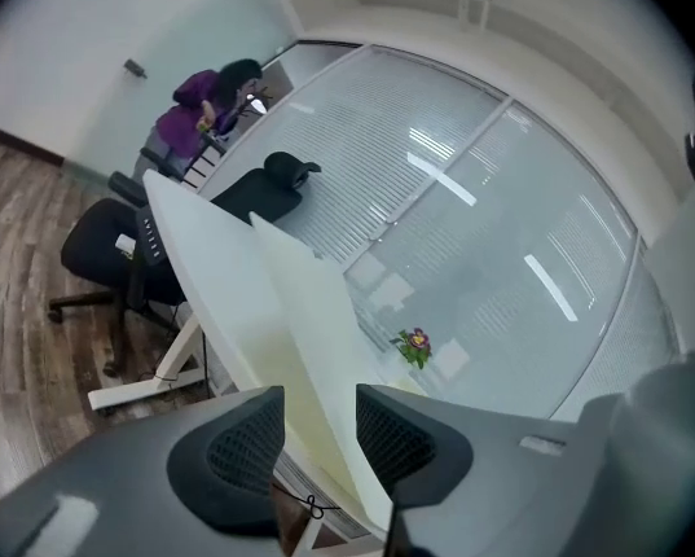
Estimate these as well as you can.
<question>Which has the lower depth value, the surface at (421, 204) or the surface at (320, 117)?
A. the surface at (320, 117) B. the surface at (421, 204)</question>
<answer>B</answer>
<question>What distance is the surface at (405, 248) from the camera at?
A. 1.090m B. 0.745m C. 0.509m D. 1.594m</question>
<answer>B</answer>
<question>please estimate depth for the surface at (202, 378)
A. 0.718m B. 1.352m</question>
<answer>A</answer>
<question>depth from camera for the surface at (502, 251)
A. 0.168m B. 0.673m C. 0.267m D. 0.424m</question>
<answer>B</answer>
<question>Q: distance between the surface at (471, 246) and the surface at (202, 378)?
A. 2.417m B. 1.325m C. 4.408m</question>
<answer>B</answer>
<question>Could you estimate how far the surface at (492, 242) is from the camera?
A. 0.686m B. 0.474m</question>
<answer>A</answer>
<question>Length of the straight line joining the surface at (320, 117) and the surface at (492, 242)?
A. 1.066m B. 2.167m</question>
<answer>A</answer>
<question>What's the z-distance of the surface at (471, 246) from the camera?
A. 1.058m B. 0.700m C. 0.463m</question>
<answer>B</answer>
